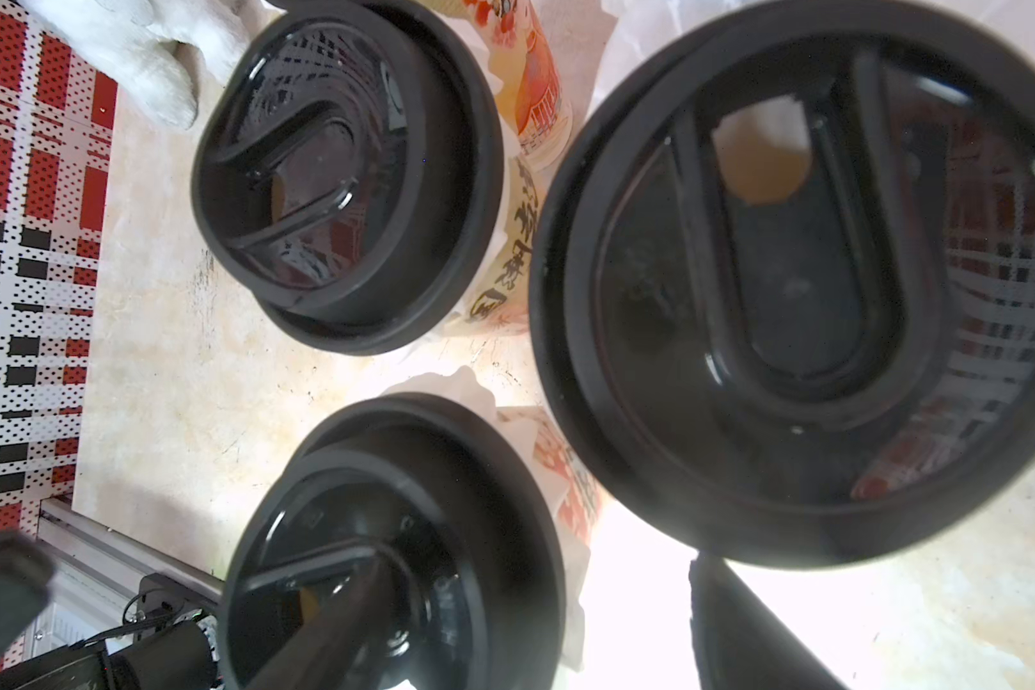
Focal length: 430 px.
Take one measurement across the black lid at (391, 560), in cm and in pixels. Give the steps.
Real size ≈ 7.9 cm
Edge pixels: (253, 514), (563, 618)
Apparent size = √((563 - 253)² + (618 - 514)²) = 327 px
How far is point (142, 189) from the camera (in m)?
0.450
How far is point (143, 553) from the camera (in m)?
0.420
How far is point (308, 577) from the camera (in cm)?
9.9
